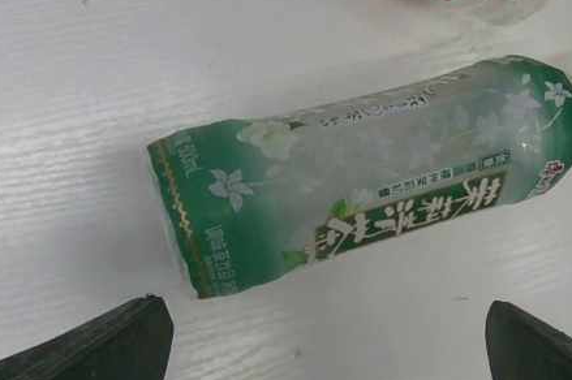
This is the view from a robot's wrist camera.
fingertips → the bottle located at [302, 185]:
6.3 centimetres
